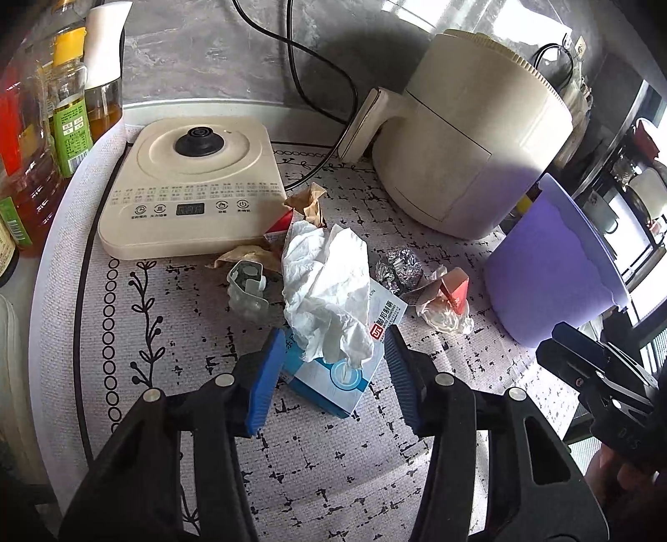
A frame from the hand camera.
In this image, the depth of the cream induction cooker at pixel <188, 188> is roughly 19.2 cm.
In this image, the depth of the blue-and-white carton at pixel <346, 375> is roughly 15.2 cm.
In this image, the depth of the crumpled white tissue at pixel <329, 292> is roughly 17.2 cm.
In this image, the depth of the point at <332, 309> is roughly 15.1 cm.
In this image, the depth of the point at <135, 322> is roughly 13.9 cm.
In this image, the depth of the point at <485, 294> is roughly 29.2 cm.
